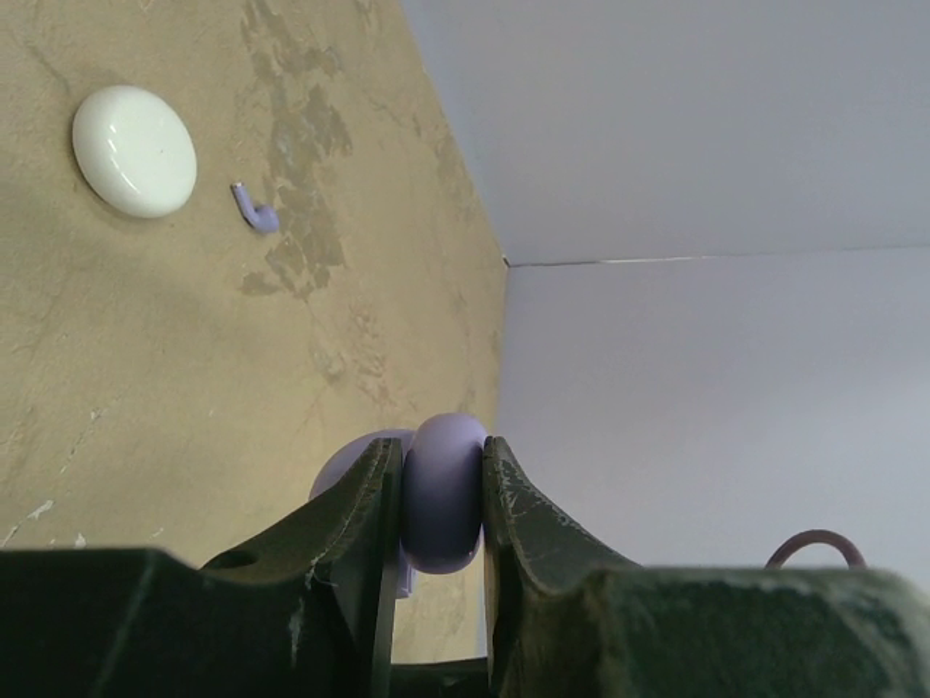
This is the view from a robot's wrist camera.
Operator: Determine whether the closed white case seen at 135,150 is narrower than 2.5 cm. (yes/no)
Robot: No.
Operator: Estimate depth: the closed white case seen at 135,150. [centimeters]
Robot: Approx. 21.2 cm.
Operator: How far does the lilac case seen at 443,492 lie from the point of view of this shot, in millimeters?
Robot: Approx. 130 mm.
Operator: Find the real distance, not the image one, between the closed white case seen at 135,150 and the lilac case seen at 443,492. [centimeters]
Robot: Approx. 18.3 cm.
